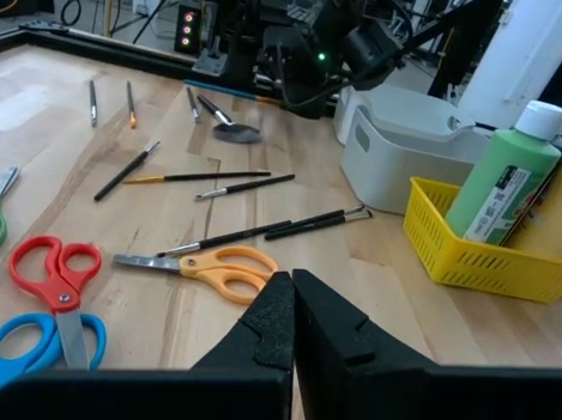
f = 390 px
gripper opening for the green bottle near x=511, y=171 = 1.9 inches
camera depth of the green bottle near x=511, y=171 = 11.8 inches
